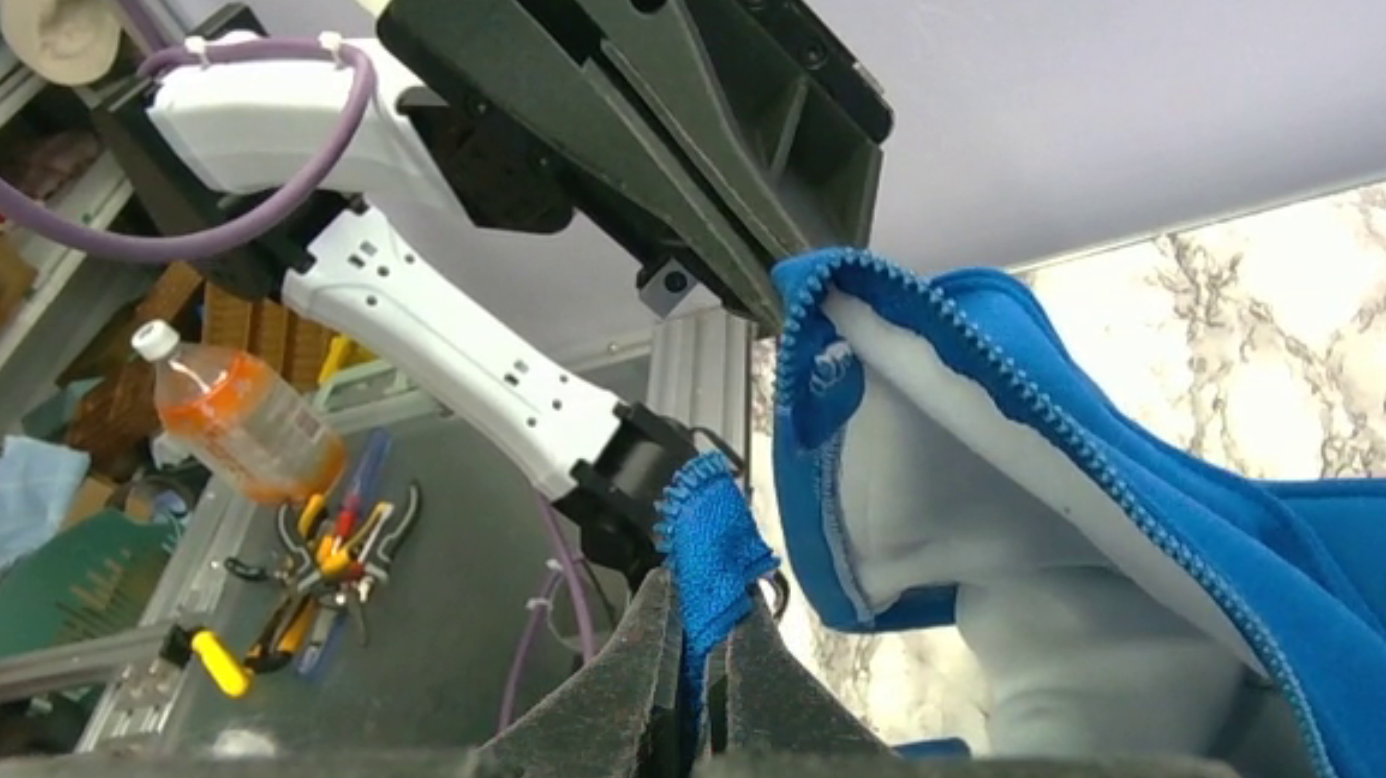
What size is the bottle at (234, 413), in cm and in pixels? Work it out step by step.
True span ≈ 20.2 cm
Edge pixels: (138, 332), (327, 491)
Span in pixels = √((327 − 138)² + (491 − 332)²) = 247 px
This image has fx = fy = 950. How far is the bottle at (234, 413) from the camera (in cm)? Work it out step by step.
Distance = focal length × true span ÷ span in pixels = 950 × 20.2 ÷ 247 = 77.7 cm
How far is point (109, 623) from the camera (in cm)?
135.9
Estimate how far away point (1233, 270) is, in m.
0.69
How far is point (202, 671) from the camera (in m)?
0.79
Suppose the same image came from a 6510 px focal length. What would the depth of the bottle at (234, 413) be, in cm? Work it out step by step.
Distance = focal length × true span ÷ span in pixels = 6510 × 20.2 ÷ 247 = 532.4 cm
